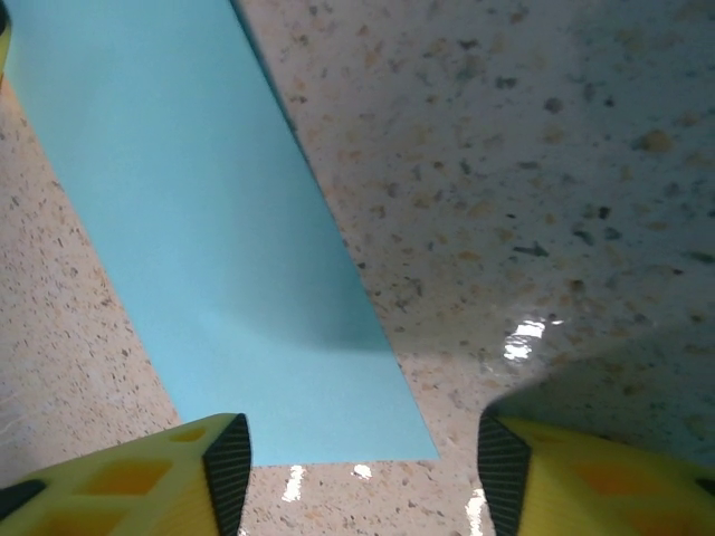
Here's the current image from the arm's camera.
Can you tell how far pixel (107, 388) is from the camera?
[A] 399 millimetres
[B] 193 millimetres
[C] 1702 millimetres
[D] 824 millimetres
[B] 193 millimetres
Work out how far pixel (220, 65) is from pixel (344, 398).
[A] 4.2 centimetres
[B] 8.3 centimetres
[B] 8.3 centimetres
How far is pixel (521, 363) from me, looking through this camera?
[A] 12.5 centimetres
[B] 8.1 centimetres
[B] 8.1 centimetres
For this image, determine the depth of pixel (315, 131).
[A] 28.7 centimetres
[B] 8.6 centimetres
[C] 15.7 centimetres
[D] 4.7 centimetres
[B] 8.6 centimetres
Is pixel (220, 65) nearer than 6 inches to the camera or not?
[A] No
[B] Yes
[B] Yes
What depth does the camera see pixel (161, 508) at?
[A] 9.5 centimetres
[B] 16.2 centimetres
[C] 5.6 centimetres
[C] 5.6 centimetres
